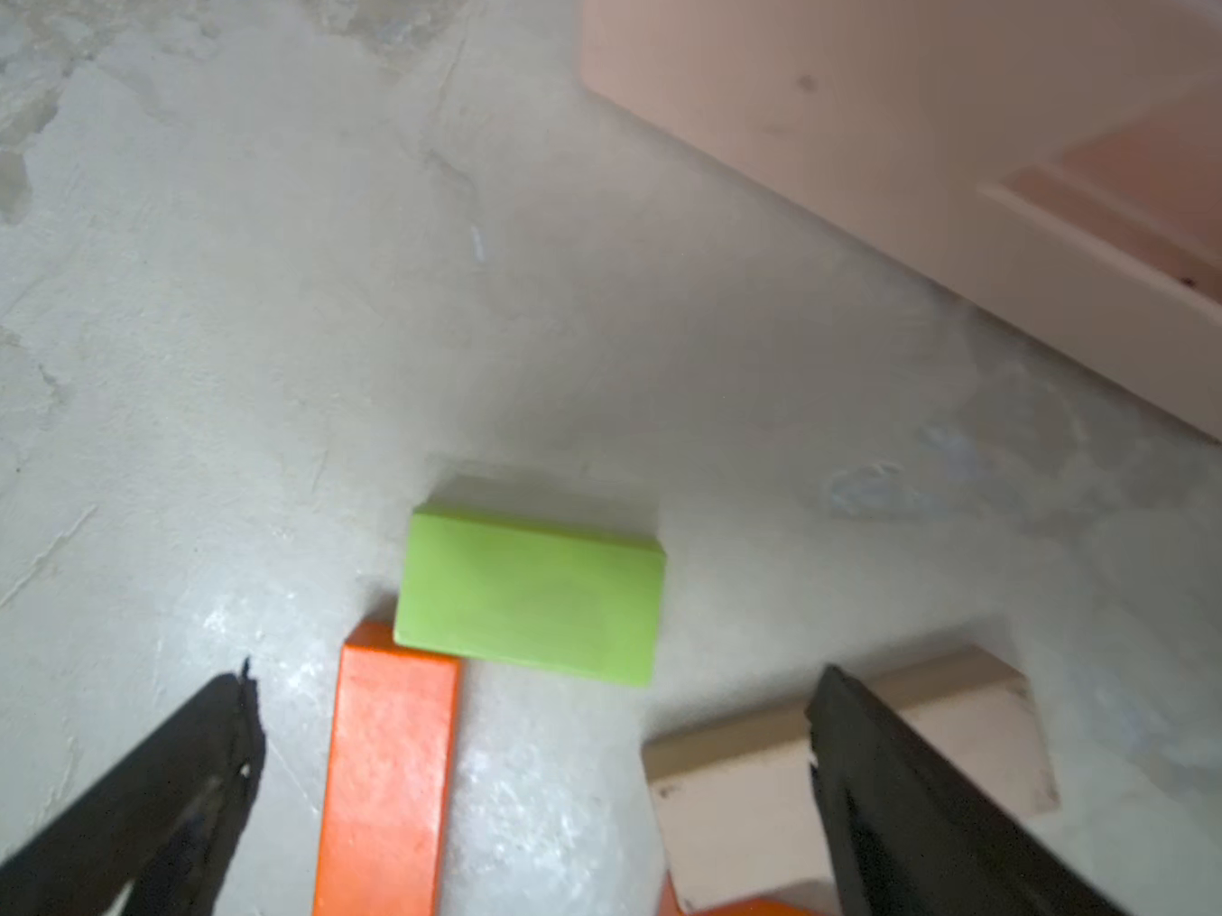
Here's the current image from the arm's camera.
Q: What's the depth to the green block @ (x=528, y=594)? Use cm.
A: 14.4 centimetres
Q: how far between the orange block @ (x=384, y=816) and the green block @ (x=528, y=594)
Use cm.
A: 6.2 centimetres
Q: How much length does the green block @ (x=528, y=594) have? Use cm.
A: 6.1 centimetres
